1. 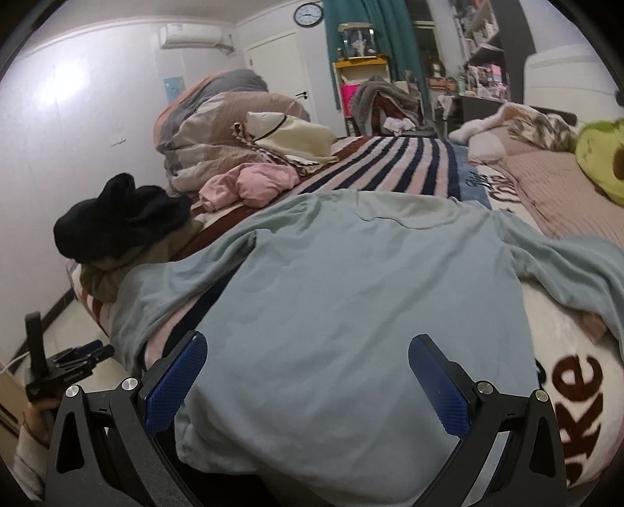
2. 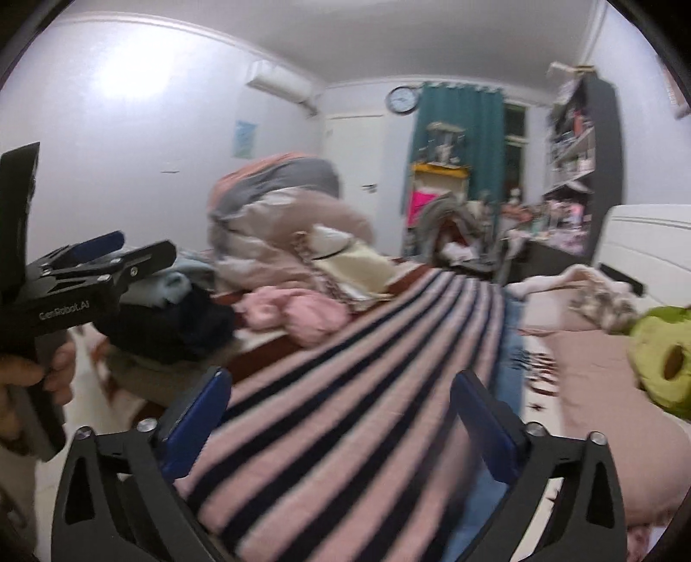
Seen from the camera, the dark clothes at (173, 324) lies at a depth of 32.3 cm.
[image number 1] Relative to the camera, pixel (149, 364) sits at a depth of 23.9 cm.
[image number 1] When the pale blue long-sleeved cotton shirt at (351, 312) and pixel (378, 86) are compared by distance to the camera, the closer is the pale blue long-sleeved cotton shirt at (351, 312).
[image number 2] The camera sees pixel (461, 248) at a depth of 192.6 cm.
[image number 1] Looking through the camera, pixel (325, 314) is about 22.2 cm away.
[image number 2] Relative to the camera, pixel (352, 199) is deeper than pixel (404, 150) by 51.5 cm.
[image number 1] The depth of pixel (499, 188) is 43.1 cm.
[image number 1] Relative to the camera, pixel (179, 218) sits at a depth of 41.0 cm.
